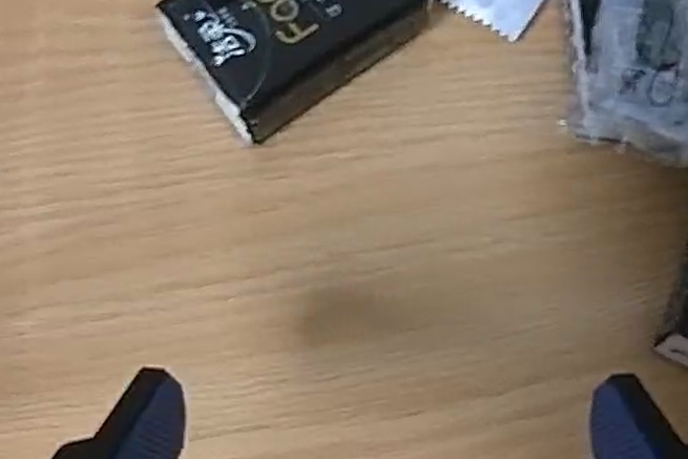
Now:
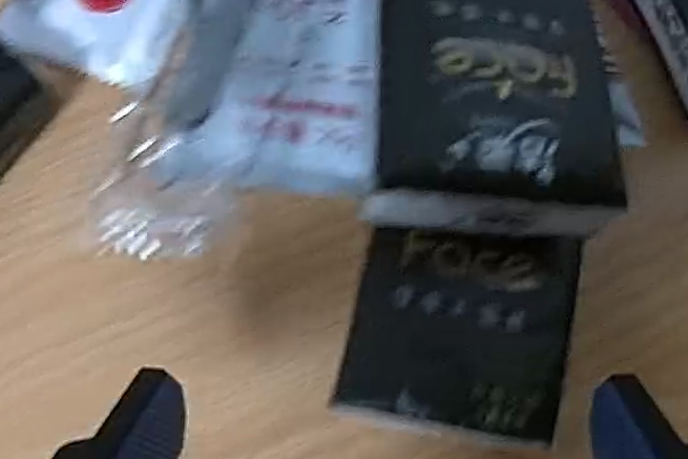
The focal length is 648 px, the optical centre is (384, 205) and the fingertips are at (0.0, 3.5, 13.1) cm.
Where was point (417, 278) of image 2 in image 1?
out of view
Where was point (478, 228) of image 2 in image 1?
out of view
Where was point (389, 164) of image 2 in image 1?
out of view
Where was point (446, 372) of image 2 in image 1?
out of view
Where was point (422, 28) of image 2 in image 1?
out of view
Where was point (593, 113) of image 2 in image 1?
out of view
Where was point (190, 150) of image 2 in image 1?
[628, 95]
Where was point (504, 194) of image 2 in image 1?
out of view
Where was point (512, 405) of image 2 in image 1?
out of view
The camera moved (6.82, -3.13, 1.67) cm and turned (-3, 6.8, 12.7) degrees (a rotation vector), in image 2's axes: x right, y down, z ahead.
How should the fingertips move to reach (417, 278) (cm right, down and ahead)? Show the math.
Match in image 1: out of view, so can't triangulate
Depth by eye ~ 13.9 cm
Right of the camera = (x - centre x) * depth / focal length = (417 - 384) * 13.9 / 648 = 0.7 cm
Down from the camera = (y - centre y) * depth / focal length = (278 - 205) * 13.9 / 648 = 1.6 cm
Offset = (right, down, depth) - fingertips = (0.7, 1.6, 13.9) - (0.0, 3.5, 13.1) = (0.7, -1.9, 0.8) cm
Between the fingers? maybe
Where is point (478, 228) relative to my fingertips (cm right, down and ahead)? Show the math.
Match in image 1: out of view, so can't triangulate
Depth by eye ~ 13.0 cm
Right of the camera = (x - centre x) * depth / focal length = (478 - 384) * 13.0 / 648 = 1.9 cm
Down from the camera = (y - centre y) * depth / focal length = (228 - 205) * 13.0 / 648 = 0.5 cm
Offset = (right, down, depth) - fingertips = (1.9, 0.5, 13.0) - (0.0, 3.5, 13.1) = (1.9, -3.0, -0.1) cm
Between the fingers? no
